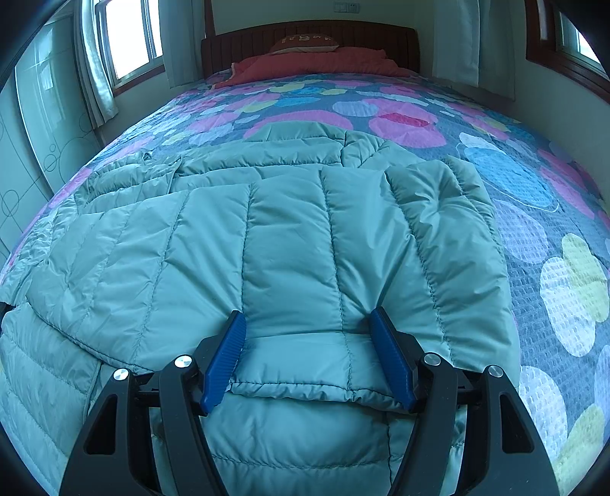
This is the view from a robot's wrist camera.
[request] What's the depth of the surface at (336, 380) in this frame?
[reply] About 8.4 cm
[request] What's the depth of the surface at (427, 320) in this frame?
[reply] About 9.7 cm
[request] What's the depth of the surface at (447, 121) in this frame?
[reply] About 32.5 cm
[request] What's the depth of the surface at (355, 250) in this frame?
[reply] About 12.6 cm
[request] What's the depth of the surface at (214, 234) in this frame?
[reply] About 13.8 cm
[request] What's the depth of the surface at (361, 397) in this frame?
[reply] About 7.8 cm
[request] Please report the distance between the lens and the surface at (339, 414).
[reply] About 7.6 cm
